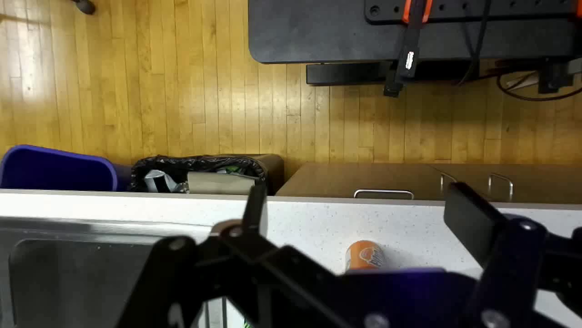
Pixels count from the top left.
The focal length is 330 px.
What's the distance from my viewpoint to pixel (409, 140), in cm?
131.5 cm
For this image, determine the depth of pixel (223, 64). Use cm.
138.9 cm
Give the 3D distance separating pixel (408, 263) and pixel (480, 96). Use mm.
1017 mm
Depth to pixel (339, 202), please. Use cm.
49.8 cm
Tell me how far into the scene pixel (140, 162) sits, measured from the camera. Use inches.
37.1 in
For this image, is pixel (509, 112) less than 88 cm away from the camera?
No
